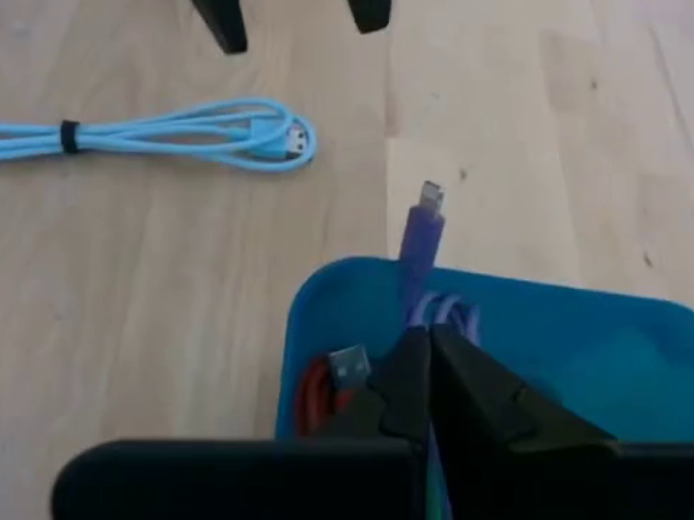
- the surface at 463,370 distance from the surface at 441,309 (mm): 60
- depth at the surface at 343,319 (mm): 142
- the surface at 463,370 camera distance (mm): 77
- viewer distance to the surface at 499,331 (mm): 145
